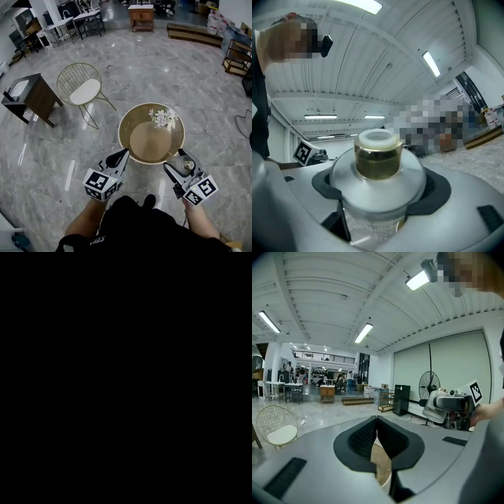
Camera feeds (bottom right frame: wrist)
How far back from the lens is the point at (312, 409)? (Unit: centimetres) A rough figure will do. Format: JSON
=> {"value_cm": 197}
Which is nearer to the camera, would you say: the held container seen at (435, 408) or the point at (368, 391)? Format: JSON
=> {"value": "held container seen at (435, 408)"}
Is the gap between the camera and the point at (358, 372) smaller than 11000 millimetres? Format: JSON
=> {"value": true}
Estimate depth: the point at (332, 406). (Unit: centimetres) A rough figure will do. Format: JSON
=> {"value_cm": 259}
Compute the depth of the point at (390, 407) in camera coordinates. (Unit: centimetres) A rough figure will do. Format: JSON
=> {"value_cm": 278}
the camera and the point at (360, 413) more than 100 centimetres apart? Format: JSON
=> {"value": true}
